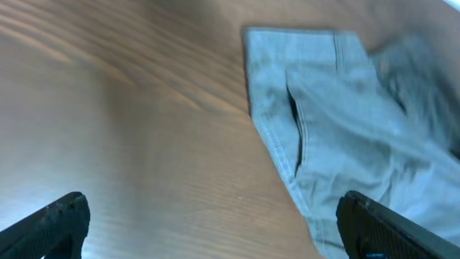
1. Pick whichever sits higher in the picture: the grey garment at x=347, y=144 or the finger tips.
The grey garment at x=347, y=144.
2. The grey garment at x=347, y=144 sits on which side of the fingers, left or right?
Right.
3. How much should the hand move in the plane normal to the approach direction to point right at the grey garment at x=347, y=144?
Right: 17.3 centimetres / down: 14.0 centimetres.
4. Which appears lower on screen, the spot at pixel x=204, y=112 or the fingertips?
The fingertips.
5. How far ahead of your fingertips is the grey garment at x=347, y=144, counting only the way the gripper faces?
24.7 centimetres.
